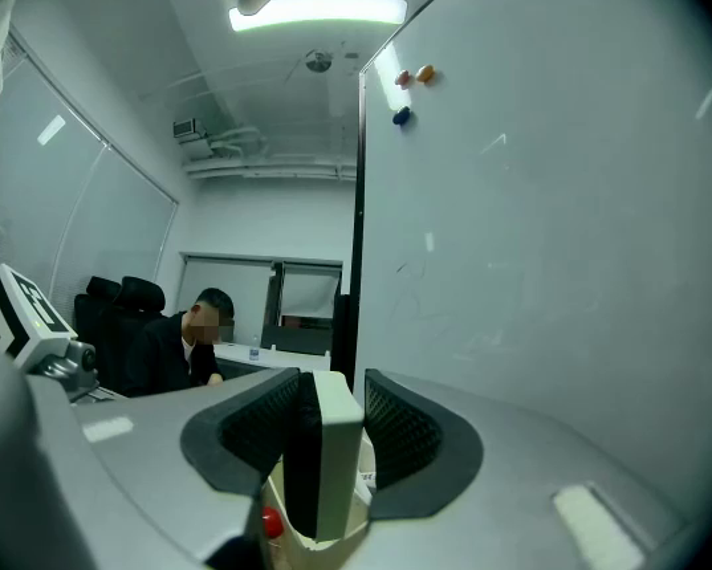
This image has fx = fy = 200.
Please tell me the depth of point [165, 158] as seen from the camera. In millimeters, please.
1468 millimeters
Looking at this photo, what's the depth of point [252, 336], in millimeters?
2098 millimeters
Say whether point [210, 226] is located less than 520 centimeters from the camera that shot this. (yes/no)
yes
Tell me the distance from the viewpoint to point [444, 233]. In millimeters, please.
162 millimeters
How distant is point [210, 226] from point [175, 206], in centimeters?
54.0 centimeters
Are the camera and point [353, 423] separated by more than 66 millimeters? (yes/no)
yes
